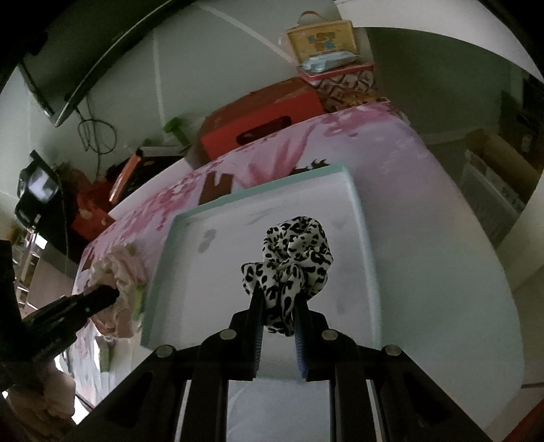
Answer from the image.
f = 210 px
Query: How far from point <197, 180> is point <398, 284>, in centimetres?
Result: ~43.9 cm
Query: How far is point <398, 284> from me, looking through this camera, in centimetres?
Result: ~17.1 cm
Query: Identify the one closer to the camera: point <314, 410> or point <306, 116>.
Result: point <314, 410>
Query: Along the optical axis, what's the offset from point <435, 212> to point <167, 113>, in centimetres?
Result: ~42.3 cm
Query: Can you tell how far point <163, 215> is from the camera, in centimetres?
Result: ~42.6 cm
Query: Tell me the distance from the viewpoint to point <197, 180>. (in centimetres)
Result: ~44.2 cm
Query: Between point <435, 212> and point <314, 410>, how far is it, in centimetres?
Result: ~24.4 cm
Query: If you measured straight from point <167, 113> to point <306, 116> with a ruler, what would you get, in centimetres?
Result: ~54.1 cm
